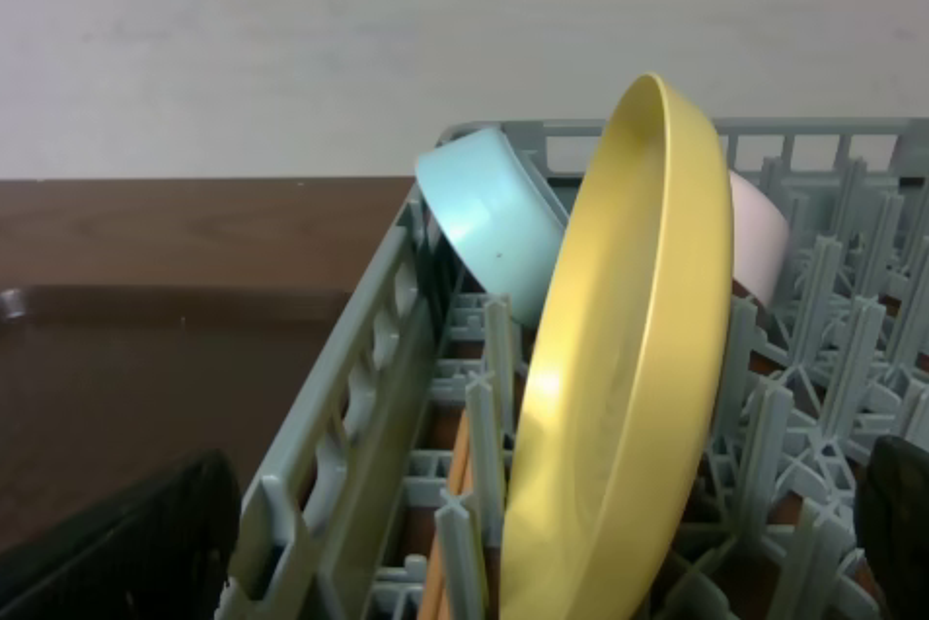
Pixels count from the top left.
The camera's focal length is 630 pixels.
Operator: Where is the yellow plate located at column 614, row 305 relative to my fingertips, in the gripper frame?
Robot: Go 0.030m to the right, 0.050m down and 0.155m forward.
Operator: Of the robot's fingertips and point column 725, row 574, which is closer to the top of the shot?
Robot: The robot's fingertips are closer to the top edge than point column 725, row 574.
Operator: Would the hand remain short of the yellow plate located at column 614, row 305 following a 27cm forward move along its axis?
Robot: no
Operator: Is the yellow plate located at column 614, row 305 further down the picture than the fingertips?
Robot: No.
